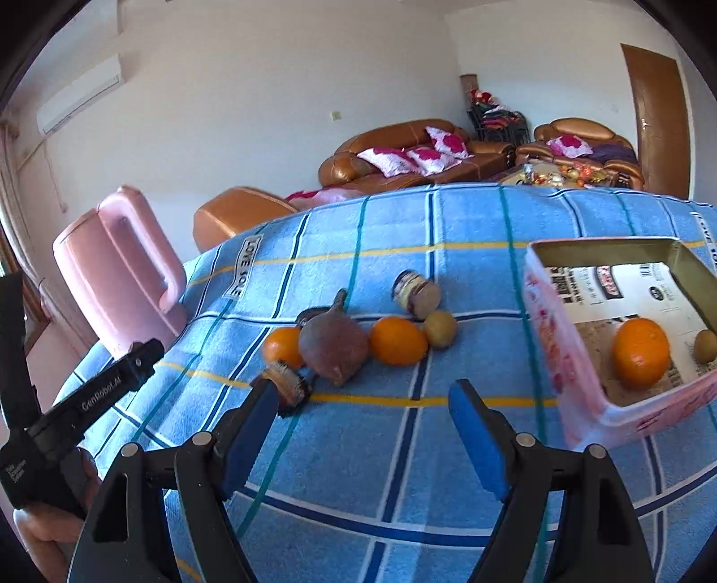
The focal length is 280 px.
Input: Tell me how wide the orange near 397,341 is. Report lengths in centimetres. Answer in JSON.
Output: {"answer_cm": 3.9}
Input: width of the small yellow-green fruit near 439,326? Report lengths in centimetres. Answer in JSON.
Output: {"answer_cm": 2.3}
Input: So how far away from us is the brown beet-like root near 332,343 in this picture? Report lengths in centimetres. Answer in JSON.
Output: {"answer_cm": 16.9}
